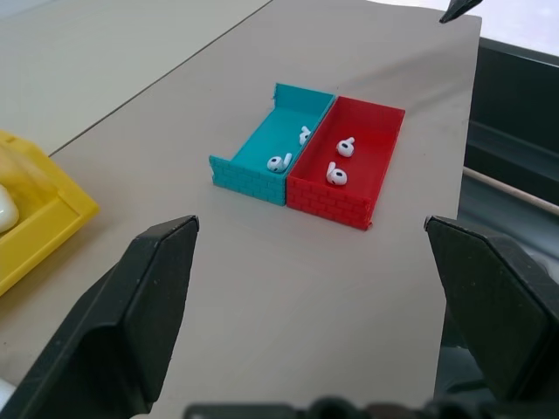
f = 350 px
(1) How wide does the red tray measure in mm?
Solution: roughly 79 mm
